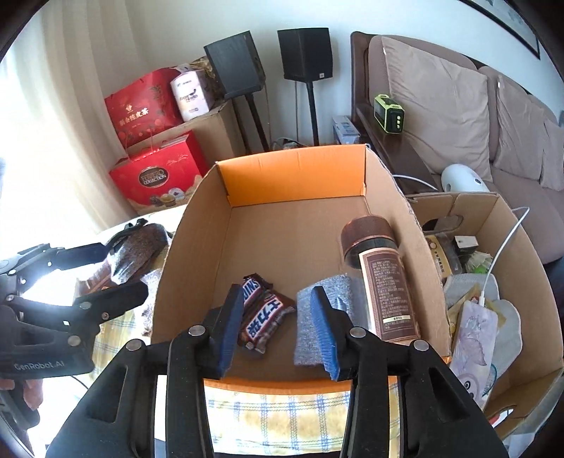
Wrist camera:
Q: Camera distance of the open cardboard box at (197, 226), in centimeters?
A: It's 27.5 cm away.
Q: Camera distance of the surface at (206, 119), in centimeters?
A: It's 57.7 cm away.
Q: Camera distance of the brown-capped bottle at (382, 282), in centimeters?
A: It's 17.7 cm away.
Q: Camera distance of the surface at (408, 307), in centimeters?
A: It's 15.8 cm away.
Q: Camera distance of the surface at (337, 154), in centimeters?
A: It's 29.9 cm away.
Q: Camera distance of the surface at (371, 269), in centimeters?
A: It's 19.0 cm away.
